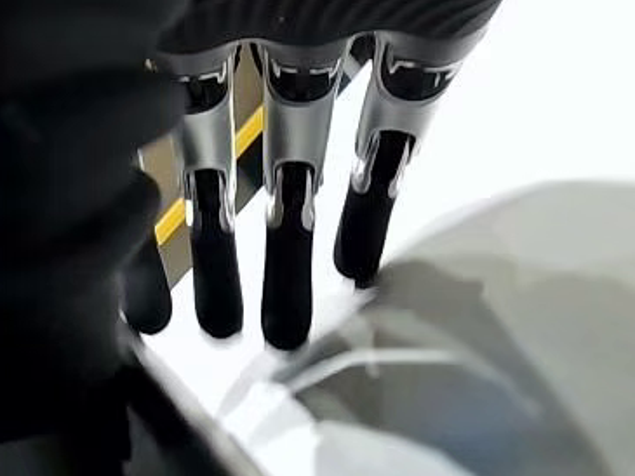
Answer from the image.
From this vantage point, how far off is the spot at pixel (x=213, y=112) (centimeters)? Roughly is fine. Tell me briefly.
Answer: Roughly 12 cm from the viewpoint.
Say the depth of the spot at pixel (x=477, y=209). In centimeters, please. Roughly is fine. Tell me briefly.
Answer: Roughly 13 cm.
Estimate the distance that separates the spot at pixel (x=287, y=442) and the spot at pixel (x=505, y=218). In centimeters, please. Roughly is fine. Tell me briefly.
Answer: Roughly 7 cm in a straight line.
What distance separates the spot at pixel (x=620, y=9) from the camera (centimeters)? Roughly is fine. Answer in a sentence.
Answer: I'd say 10 cm.
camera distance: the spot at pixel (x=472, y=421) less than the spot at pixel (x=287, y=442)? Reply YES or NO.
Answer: YES.
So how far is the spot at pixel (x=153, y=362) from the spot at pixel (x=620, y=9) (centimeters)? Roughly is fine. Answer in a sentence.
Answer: My estimate is 9 cm.
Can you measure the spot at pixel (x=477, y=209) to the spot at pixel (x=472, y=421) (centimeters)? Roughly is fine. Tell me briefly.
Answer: Around 7 cm.
